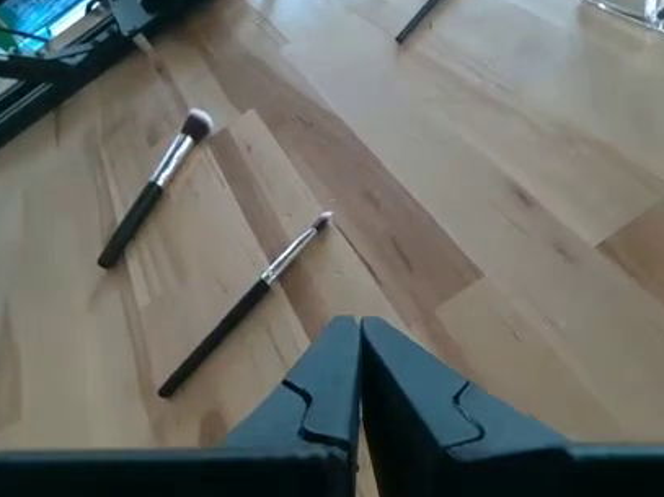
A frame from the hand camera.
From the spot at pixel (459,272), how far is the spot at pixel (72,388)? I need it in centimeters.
24 centimeters

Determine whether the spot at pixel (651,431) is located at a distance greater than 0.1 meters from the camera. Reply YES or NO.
YES

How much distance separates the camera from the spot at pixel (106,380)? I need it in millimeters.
308 millimeters

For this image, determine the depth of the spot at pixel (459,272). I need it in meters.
0.26 meters

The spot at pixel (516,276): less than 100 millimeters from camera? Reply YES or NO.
NO

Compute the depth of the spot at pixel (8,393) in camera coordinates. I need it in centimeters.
33 centimeters

